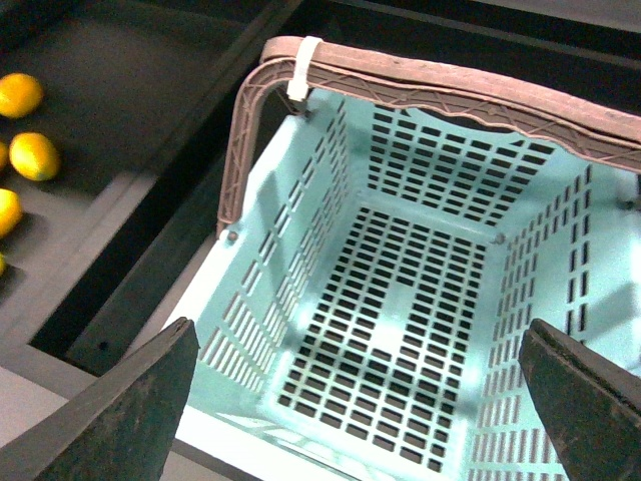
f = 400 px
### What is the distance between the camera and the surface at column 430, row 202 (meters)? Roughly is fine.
0.51 m.

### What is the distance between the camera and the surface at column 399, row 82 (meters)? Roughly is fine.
0.20 m.

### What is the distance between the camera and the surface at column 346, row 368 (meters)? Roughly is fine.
0.43 m.

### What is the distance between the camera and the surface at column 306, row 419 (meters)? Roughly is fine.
0.40 m.

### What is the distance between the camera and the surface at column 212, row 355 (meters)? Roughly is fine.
0.29 m.

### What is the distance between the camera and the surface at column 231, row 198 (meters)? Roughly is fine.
0.27 m.

